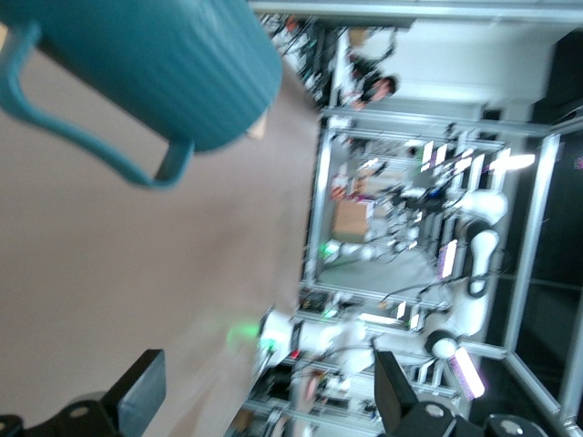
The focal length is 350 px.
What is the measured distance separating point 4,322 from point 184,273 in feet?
1.180

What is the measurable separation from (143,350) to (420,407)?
585mm

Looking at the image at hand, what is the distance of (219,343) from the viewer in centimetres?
93.0

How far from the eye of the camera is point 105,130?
441mm

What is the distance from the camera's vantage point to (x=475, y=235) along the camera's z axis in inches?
41.69

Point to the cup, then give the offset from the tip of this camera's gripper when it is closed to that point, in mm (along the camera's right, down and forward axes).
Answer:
(164,65), offset (-39, -122, -32)

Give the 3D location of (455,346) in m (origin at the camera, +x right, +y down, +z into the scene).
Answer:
(0.572, 0.439, 1.241)

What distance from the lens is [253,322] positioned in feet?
4.057

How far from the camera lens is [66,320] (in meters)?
0.418

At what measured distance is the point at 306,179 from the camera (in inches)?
74.73

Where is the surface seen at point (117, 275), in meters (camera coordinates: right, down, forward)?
(-0.252, 0.075, 0.498)

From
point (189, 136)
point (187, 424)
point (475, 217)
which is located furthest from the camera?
point (475, 217)

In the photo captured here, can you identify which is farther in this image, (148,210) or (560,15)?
(560,15)

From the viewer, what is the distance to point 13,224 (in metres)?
0.339

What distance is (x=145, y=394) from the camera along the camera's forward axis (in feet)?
0.424

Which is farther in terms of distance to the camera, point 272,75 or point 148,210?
point 148,210

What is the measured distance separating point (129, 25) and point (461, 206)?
1.137 m

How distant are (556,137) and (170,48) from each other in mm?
2145
